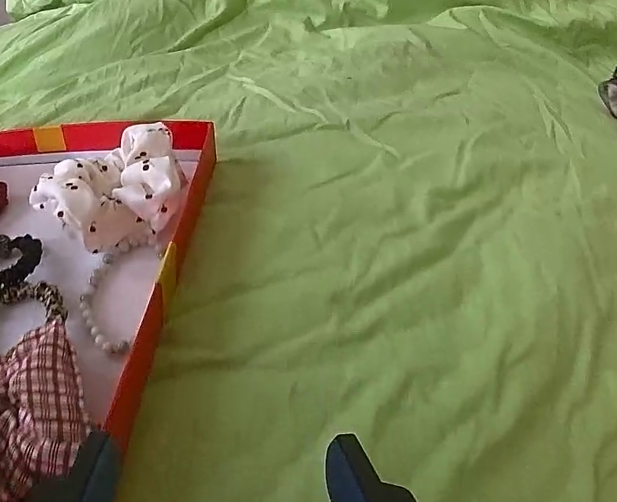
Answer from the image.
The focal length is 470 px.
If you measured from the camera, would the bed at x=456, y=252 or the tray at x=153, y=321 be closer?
the tray
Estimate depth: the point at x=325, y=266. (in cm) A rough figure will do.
It's 24 cm away.
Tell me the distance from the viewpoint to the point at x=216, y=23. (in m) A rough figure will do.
I'd say 0.46 m.
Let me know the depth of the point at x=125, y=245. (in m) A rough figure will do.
I'd say 0.24 m.
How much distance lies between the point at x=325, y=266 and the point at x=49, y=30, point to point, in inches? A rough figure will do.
Straight line: 17 in.
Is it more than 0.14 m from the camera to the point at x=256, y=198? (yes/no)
yes
